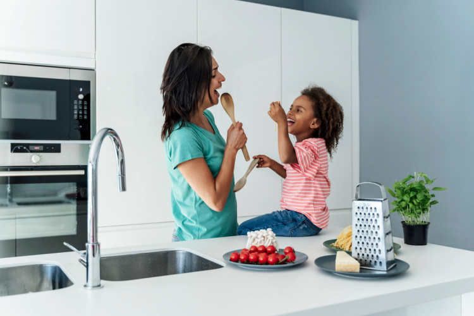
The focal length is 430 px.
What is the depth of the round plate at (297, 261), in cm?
103.8
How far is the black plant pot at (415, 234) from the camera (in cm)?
135.4
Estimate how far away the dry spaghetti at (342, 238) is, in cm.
122.9
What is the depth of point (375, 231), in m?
1.015
